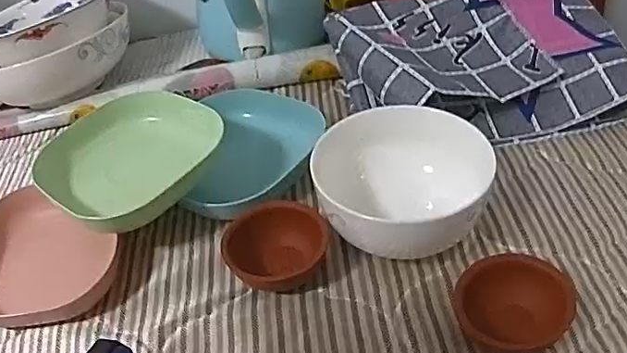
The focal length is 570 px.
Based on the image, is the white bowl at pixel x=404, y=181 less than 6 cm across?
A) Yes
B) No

B

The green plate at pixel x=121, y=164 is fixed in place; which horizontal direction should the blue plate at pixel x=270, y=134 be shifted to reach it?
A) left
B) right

A

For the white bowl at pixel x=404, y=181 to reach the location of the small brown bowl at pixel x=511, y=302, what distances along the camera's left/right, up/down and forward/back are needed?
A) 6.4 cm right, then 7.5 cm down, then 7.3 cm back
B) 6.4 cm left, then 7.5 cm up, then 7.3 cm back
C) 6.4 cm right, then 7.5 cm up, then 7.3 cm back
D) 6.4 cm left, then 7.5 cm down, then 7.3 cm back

A

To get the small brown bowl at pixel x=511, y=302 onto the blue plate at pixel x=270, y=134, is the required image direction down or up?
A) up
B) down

A

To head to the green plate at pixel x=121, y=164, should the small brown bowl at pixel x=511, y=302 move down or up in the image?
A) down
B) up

B

